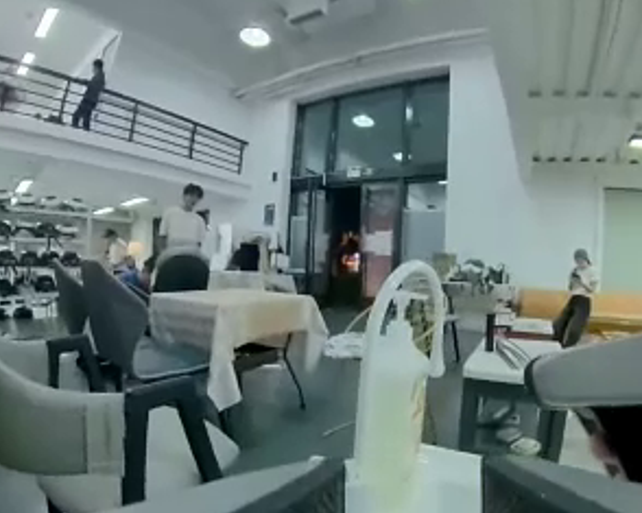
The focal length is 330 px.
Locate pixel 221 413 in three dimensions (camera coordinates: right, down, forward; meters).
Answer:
(-0.463, 0.675, 1.377)

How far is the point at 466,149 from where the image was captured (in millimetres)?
4511

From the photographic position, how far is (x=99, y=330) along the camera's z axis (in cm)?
118.9

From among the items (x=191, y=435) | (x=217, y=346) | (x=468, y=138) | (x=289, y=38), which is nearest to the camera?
(x=191, y=435)

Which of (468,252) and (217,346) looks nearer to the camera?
(217,346)

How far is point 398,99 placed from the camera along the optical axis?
536.7 cm

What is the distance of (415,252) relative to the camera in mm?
5056

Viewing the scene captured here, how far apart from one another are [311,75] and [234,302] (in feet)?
18.36

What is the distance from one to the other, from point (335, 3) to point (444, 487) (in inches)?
225.86

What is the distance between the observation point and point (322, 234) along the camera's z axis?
5.96 m

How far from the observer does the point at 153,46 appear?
17.014 ft

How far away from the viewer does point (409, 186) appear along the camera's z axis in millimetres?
5199

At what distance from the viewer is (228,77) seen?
21.056ft

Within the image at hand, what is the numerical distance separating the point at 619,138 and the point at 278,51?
5535 mm

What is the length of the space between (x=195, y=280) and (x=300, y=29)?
478.5cm

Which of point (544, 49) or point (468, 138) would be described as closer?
point (544, 49)

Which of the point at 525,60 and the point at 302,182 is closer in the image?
the point at 525,60

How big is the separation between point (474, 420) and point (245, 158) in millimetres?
6751

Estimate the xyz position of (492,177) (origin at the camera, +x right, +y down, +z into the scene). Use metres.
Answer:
(2.395, -1.198, 4.275)

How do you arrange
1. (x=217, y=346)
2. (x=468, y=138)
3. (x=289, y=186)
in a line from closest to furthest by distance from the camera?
(x=217, y=346) < (x=468, y=138) < (x=289, y=186)

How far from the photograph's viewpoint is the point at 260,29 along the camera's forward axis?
16.560 ft

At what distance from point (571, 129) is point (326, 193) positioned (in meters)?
4.06

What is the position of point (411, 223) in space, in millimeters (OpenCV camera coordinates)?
(1422, -546, 5131)
